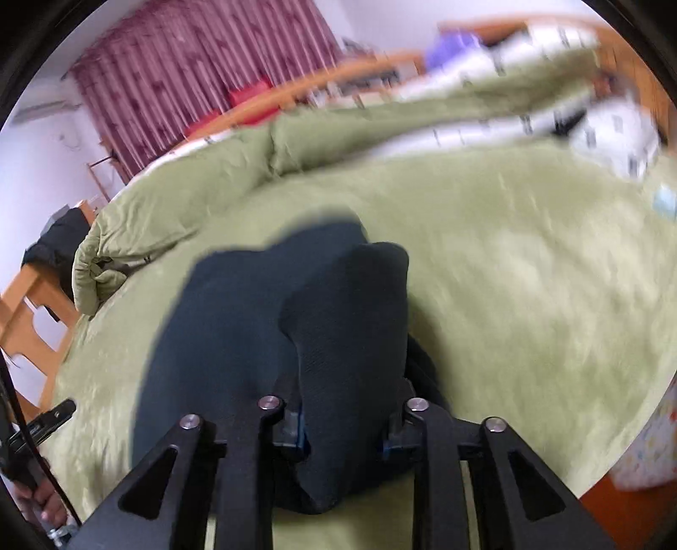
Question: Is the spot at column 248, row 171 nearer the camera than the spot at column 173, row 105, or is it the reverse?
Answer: spot at column 248, row 171

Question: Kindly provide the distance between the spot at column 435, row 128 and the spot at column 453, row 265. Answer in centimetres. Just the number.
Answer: 39.7

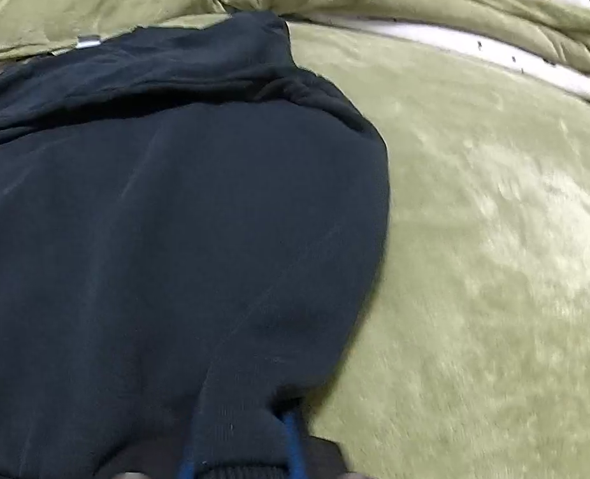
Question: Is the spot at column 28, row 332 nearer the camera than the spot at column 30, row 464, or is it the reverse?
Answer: spot at column 30, row 464

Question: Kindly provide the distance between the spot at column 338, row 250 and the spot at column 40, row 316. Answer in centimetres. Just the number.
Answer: 12.3

